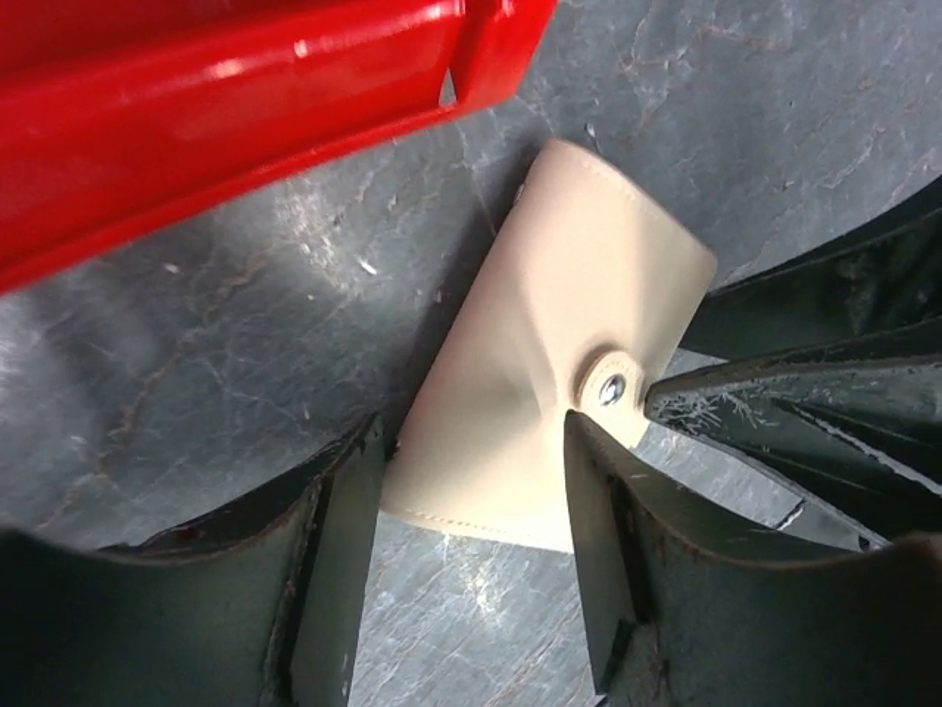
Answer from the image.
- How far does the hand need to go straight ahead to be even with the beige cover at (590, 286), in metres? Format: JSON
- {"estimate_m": 0.032}
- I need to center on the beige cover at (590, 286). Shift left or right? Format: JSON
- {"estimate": "right"}
